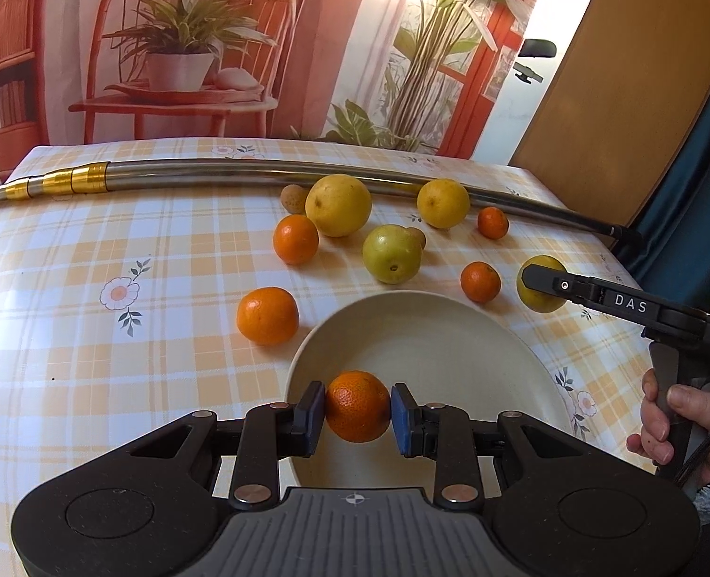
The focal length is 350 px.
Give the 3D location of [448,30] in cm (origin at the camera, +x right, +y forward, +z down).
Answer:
(19.6, 58.3, -55.0)

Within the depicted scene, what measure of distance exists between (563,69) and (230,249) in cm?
72.9

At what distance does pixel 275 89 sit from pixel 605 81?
68.2cm

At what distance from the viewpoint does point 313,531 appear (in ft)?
0.159

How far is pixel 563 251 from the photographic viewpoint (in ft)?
1.459

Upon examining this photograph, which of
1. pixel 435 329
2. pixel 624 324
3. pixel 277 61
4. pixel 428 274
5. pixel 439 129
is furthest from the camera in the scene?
pixel 439 129

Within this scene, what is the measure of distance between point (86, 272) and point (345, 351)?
208mm

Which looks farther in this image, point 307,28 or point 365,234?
point 307,28

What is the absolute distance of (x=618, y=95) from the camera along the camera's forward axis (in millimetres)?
484

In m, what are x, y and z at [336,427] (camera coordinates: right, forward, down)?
(-0.008, 0.136, 0.056)

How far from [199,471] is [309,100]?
0.755 m

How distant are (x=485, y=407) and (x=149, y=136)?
782 millimetres

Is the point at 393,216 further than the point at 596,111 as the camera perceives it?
No

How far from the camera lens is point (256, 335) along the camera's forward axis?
20.4 centimetres

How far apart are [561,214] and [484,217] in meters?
0.212

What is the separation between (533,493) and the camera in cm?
5.3

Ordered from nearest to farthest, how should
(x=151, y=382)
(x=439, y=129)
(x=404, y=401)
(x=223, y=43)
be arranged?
(x=404, y=401) → (x=151, y=382) → (x=223, y=43) → (x=439, y=129)

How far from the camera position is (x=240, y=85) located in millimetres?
606

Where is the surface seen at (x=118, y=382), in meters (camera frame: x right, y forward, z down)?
(-0.142, 0.171, 0.054)

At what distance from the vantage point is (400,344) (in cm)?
24.3

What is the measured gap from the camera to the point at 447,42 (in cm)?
60.6

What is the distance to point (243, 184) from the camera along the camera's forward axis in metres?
0.328

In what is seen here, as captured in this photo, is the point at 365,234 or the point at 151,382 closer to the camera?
the point at 151,382
